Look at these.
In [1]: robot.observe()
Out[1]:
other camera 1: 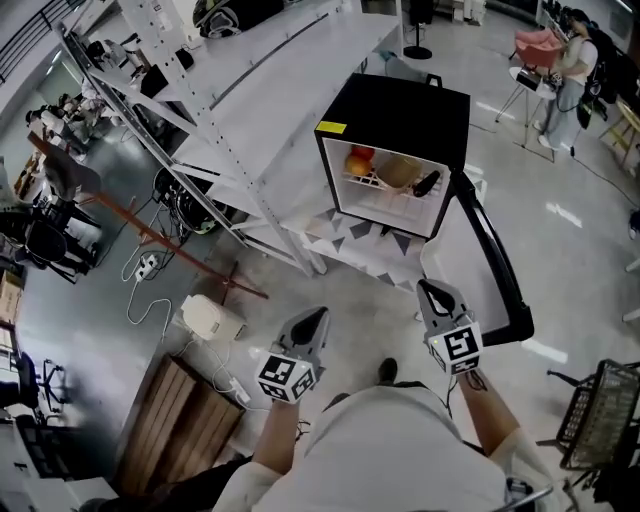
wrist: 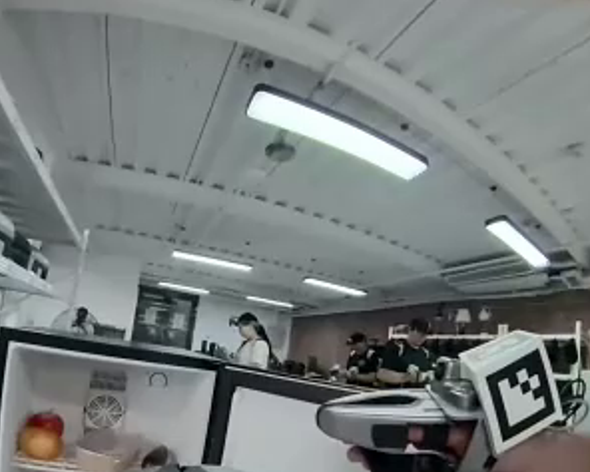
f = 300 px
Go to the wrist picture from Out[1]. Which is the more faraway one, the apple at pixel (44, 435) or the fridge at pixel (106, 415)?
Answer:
fridge
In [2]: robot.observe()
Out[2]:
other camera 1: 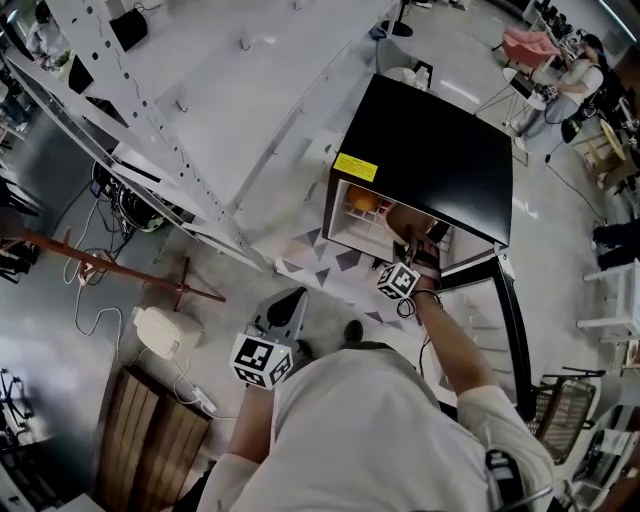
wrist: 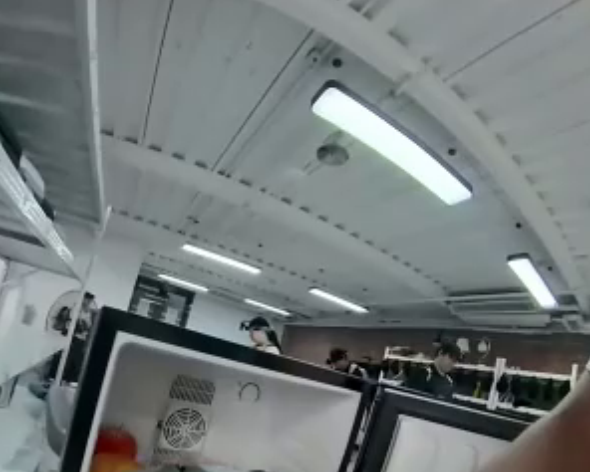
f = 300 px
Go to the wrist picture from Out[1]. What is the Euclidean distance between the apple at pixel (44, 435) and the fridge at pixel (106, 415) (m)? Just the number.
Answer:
0.18
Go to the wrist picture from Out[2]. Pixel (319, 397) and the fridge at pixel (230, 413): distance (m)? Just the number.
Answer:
0.18
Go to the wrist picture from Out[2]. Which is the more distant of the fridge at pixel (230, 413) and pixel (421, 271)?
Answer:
pixel (421, 271)
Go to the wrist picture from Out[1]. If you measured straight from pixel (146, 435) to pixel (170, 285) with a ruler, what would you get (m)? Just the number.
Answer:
4.32
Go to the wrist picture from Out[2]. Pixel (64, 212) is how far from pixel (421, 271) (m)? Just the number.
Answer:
4.21
